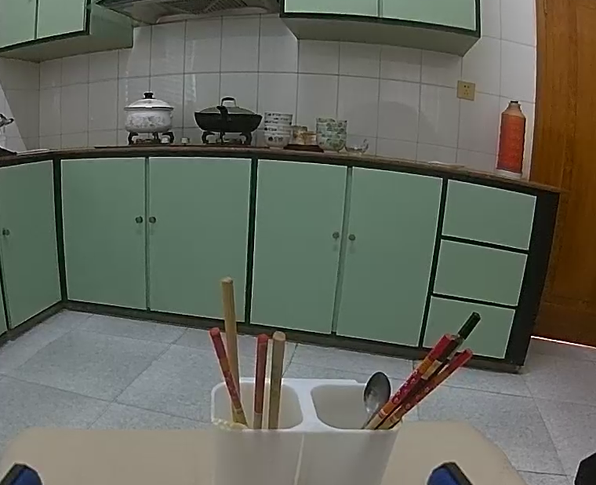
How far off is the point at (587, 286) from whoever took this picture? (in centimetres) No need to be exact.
Roughly 228 cm.
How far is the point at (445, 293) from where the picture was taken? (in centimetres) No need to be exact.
About 188 cm.
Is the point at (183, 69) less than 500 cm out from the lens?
yes
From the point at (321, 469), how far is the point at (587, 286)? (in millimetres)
Roughly 2482 mm in a straight line.
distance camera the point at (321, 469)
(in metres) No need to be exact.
The point at (321, 469) sits about 0.36 m away.
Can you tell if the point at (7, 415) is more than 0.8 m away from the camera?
yes
